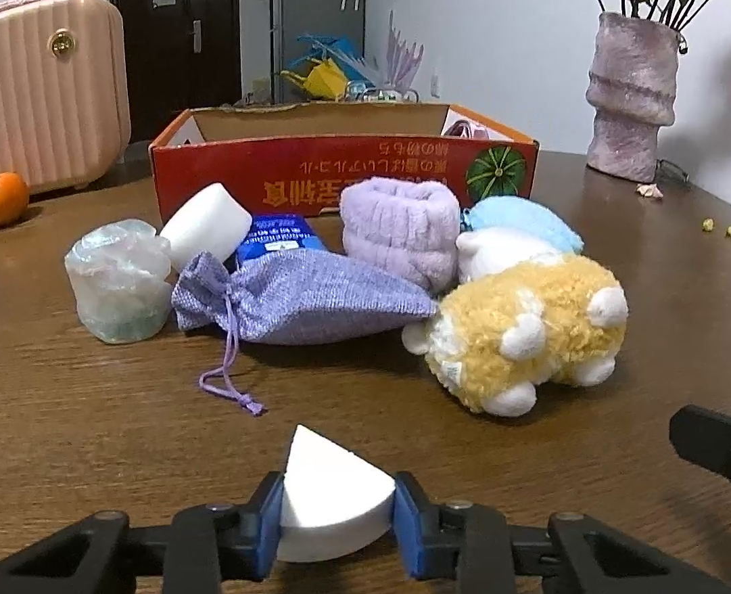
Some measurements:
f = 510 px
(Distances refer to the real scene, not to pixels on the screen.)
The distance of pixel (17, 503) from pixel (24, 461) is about 2.4cm.
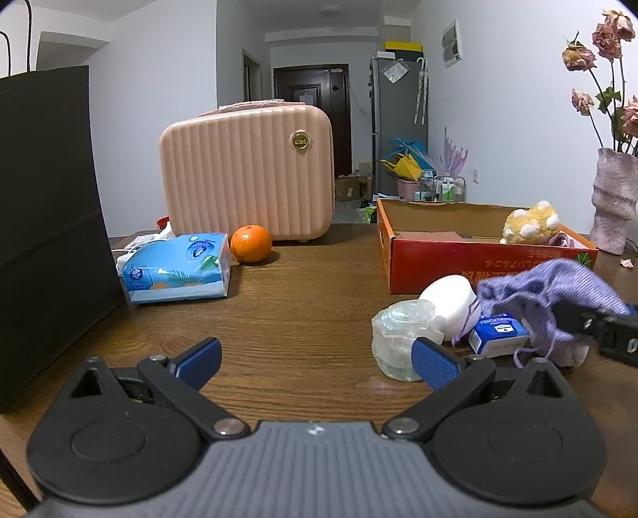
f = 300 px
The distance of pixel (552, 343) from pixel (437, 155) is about 268.6cm.
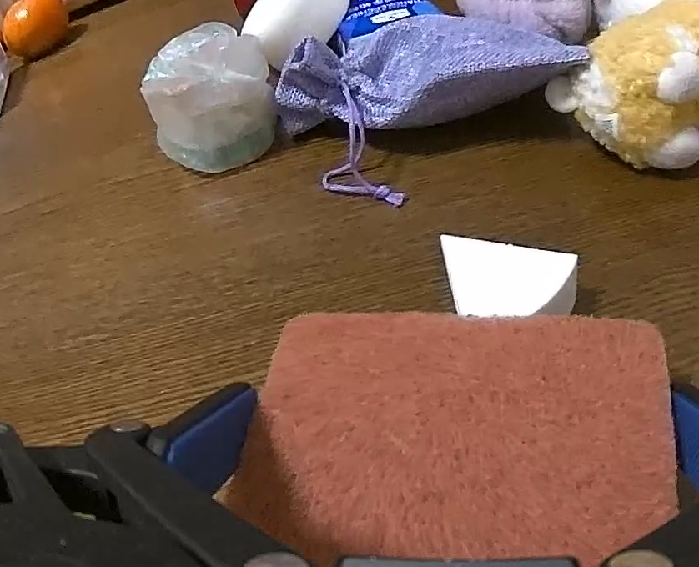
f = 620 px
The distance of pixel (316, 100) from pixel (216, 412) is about 17.1cm.
